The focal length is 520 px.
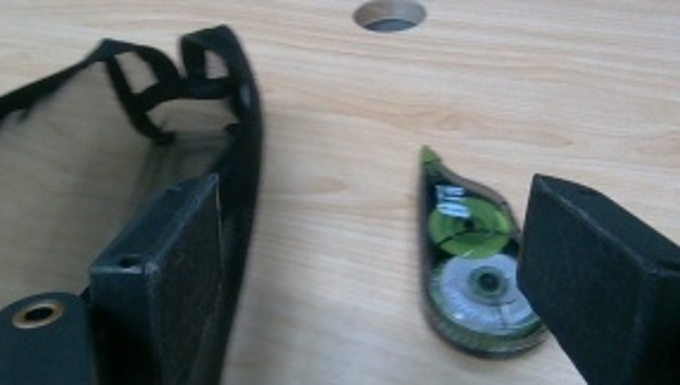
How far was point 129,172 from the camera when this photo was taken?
26.2 centimetres

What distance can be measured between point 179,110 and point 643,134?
0.769ft

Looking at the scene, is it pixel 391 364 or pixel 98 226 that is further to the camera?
pixel 98 226

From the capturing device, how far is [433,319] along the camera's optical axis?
0.621 ft

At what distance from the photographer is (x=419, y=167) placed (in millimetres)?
249

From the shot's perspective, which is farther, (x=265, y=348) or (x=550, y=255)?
(x=265, y=348)

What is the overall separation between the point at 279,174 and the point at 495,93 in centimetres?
12.7

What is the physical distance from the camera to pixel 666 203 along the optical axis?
223 mm

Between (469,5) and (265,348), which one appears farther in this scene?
(469,5)

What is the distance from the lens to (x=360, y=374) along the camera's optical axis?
180mm

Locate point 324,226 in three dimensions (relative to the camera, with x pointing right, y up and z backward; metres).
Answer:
(-0.007, -0.015, -0.227)

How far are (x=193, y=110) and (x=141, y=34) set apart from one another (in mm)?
127

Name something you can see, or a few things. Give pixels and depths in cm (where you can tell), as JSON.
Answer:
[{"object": "correction tape", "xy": [469, 267], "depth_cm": 19.1}, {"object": "mesh pouch", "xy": [55, 179]}]

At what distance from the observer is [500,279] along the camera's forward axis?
0.19 metres

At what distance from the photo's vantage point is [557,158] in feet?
0.81

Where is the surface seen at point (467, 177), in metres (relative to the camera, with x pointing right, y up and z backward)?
(0.059, 0.007, -0.242)

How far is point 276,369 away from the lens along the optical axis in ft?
0.60

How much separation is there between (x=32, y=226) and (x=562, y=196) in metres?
0.24
